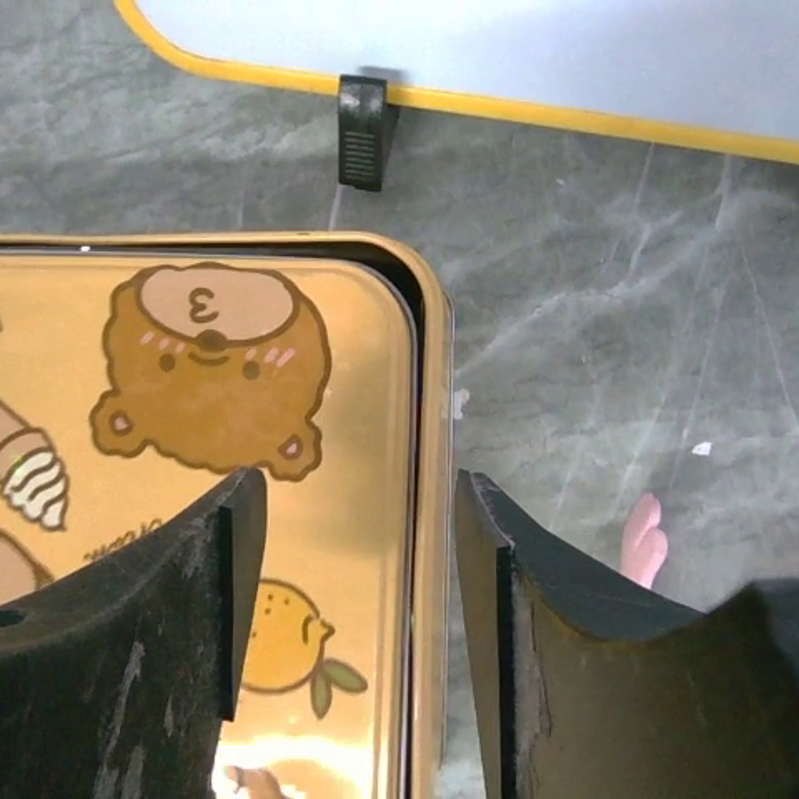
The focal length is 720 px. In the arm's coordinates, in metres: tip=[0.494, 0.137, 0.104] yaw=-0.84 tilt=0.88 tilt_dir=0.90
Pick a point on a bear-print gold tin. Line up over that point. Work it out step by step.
Bear-print gold tin: pixel (24, 383)
Spot straight below the gripper: (380, 475)
Error right in the picture ≈ -0.094 m
Error up in the picture ≈ 0.021 m
Picture right, in the arm's axes = (cos(yaw), sin(yaw)) = (cos(-0.84), sin(-0.84)) = (0.667, -0.745)
Picture up, in the arm's axes = (-sin(yaw), cos(yaw)) = (0.745, 0.667)
Move = error right × picture right + error up × picture up = -0.094 × (0.667, -0.745) + 0.021 × (0.745, 0.667) = (-0.047, 0.084) m
Target = tip + move = (0.494, 0.137) + (-0.047, 0.084) = (0.447, 0.221) m
Distance to move = √((-0.047)² + 0.084²) = 0.096 m
Already lined up (within 0.02 m)? 0.096 ≥ 0.02, so no
